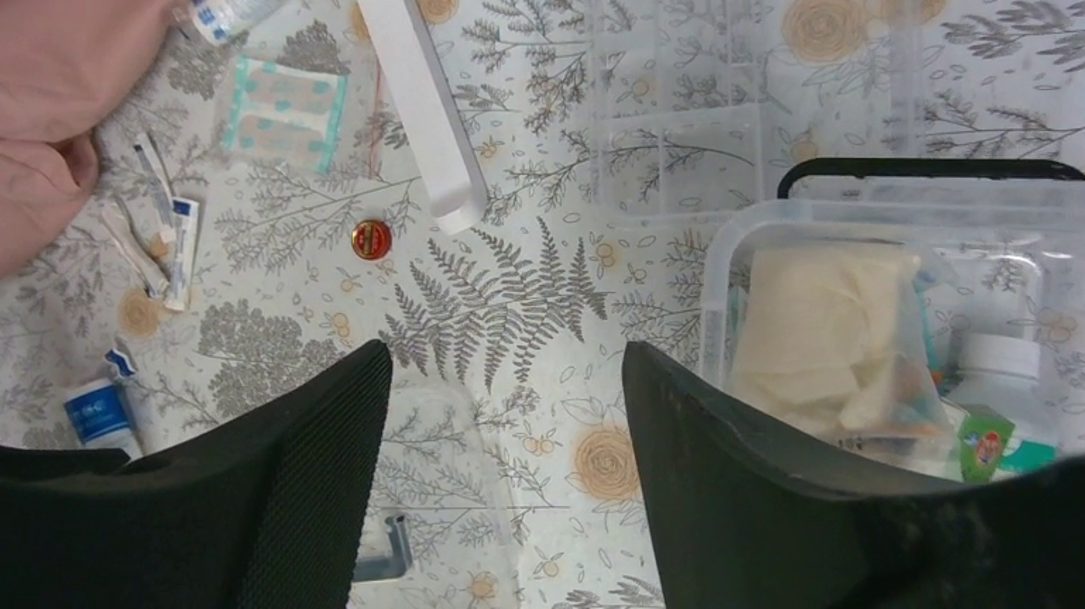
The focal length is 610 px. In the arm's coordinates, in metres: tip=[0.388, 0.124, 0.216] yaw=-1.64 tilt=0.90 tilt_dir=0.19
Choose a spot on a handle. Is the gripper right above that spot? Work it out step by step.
Handle: at (858, 168)
Going straight down, the gripper lands at: (624, 302)
Offset right in the picture ≈ 0.105 m
Offset up in the picture ≈ 0.060 m
Picture right, in the arm's axes = (cos(yaw), sin(yaw)) = (cos(-1.64), sin(-1.64)) = (-0.069, -0.998)
Picture up, in the arm's axes = (-sin(yaw), cos(yaw)) = (0.998, -0.069)
Move = offset right × picture right + offset up × picture up = 0.105 × (-0.069, -0.998) + 0.060 × (0.998, -0.069) = (0.053, -0.109) m
Goal = tip + move = (0.388, 0.124) + (0.053, -0.109) = (0.441, 0.015) m
Length of the move = √(0.053² + (-0.109)²) = 0.121 m
Lined up (within 0.02 m)? 0.121 ≥ 0.02, so no
